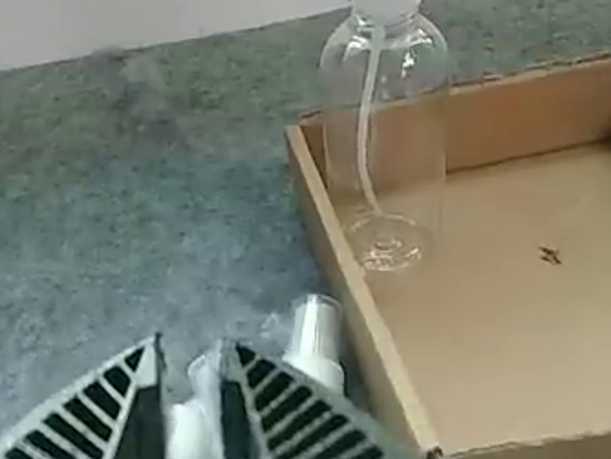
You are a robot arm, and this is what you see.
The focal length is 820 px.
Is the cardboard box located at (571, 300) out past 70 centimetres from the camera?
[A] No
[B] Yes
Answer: A
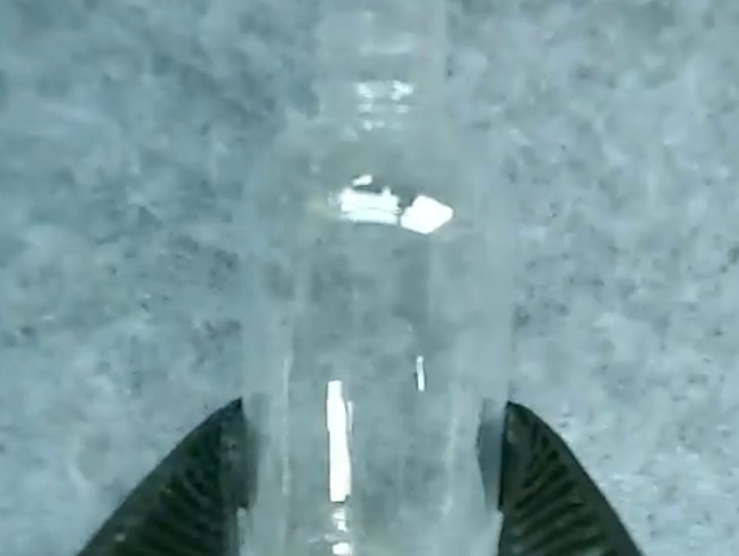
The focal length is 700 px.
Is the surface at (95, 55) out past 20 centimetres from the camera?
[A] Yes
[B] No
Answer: B
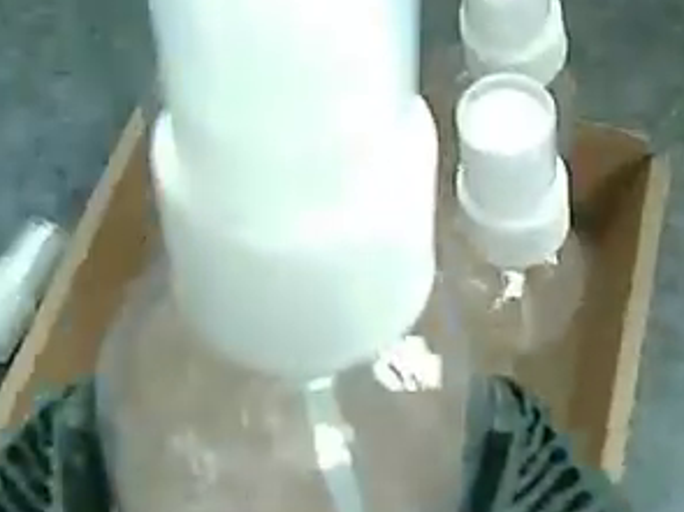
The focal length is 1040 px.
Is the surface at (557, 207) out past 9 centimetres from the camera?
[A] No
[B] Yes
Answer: B
